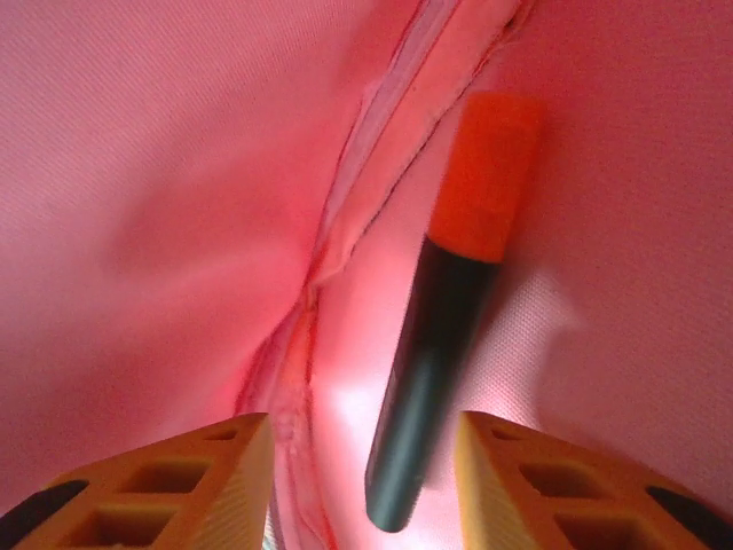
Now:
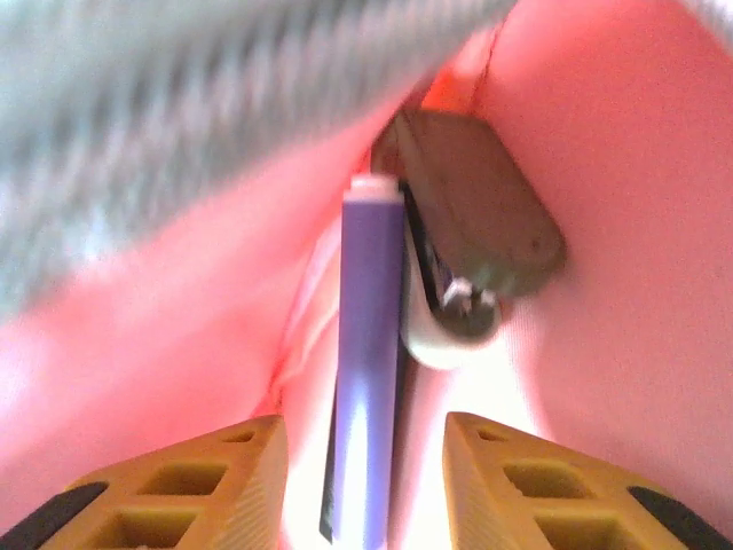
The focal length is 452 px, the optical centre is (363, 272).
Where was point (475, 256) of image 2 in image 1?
moved
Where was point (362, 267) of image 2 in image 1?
moved
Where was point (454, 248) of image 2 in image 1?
moved
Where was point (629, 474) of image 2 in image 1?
on the gripper
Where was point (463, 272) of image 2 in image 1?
moved
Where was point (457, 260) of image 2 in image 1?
moved
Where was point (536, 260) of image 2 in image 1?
moved
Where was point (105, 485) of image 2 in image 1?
on the gripper
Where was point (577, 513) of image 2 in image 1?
on the gripper
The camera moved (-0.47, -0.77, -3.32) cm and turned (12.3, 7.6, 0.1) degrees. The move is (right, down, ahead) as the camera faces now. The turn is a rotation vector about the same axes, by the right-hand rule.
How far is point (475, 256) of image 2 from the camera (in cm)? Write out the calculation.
In image 1: it moved, so can't triangulate
Estimated depth ≈ 8.5 cm
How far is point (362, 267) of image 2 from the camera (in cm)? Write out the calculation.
In image 1: it moved, so can't triangulate
Estimated depth ≈ 10.8 cm
